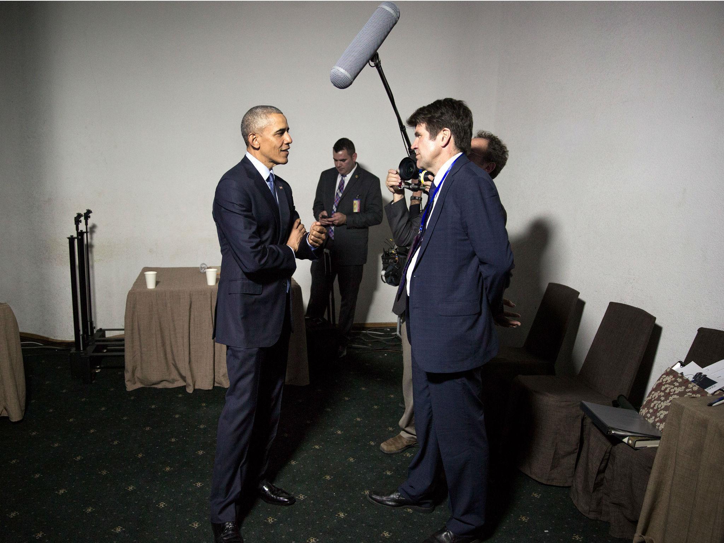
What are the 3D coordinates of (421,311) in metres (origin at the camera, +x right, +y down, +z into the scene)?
(0.21, 0.14, 1.81)

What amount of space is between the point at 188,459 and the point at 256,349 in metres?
1.05

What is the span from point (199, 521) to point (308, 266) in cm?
311

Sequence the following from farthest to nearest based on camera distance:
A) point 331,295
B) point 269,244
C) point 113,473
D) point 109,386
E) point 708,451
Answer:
point 331,295, point 109,386, point 113,473, point 269,244, point 708,451

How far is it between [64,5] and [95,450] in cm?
367

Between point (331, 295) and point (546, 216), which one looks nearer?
point (546, 216)

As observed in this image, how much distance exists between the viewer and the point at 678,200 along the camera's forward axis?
8.03 feet

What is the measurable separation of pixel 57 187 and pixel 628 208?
4.41 m

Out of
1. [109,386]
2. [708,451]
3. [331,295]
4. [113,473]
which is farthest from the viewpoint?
[331,295]

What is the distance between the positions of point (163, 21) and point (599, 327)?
424cm

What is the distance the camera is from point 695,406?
5.58 feet

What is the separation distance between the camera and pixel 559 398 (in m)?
2.40

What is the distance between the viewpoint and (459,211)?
5.74 feet

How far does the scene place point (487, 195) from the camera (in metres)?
1.71

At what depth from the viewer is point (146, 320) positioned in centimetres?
337

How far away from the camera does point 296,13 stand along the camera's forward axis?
186 inches

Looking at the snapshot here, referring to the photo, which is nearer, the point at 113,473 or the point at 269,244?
the point at 269,244

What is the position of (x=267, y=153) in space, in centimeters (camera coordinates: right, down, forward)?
(-36, -46, 198)

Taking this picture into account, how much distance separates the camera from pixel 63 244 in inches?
178

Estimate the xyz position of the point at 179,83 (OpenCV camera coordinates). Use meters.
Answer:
(-1.62, -1.67, 4.58)

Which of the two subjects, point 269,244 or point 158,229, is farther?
point 158,229

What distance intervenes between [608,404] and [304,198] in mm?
3392

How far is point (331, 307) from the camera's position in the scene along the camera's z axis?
4.62 meters
